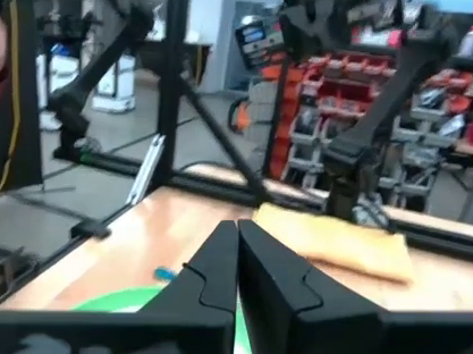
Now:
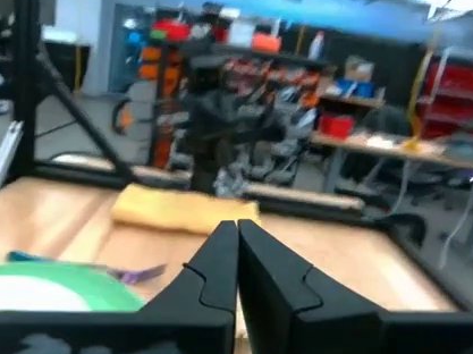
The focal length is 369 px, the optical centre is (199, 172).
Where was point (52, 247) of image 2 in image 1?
hidden
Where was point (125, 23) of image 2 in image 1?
[244, 20]
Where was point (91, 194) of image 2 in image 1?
[225, 209]
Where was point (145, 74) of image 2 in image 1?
[265, 74]
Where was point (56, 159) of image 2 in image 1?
[189, 169]
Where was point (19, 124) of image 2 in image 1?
[162, 137]
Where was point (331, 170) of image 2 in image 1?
out of view
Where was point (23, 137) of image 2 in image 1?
[164, 150]
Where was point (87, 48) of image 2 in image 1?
[208, 46]
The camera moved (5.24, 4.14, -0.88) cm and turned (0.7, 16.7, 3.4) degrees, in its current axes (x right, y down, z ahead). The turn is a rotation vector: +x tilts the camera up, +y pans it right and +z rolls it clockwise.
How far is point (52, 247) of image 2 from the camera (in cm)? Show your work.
In image 1: hidden, so can't triangulate
Depth ≈ 49.7 cm
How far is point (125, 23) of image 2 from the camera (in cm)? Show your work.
In image 1: (244, 20)
Lens distortion: small
With the camera's turn undone = (244, 20) rotated by (-0.7, -16.7, -3.4) degrees = (127, 24)
Disparity in x = 127 − 125 = 2 px, too small to triangulate
Depth ≈ 503.3 cm
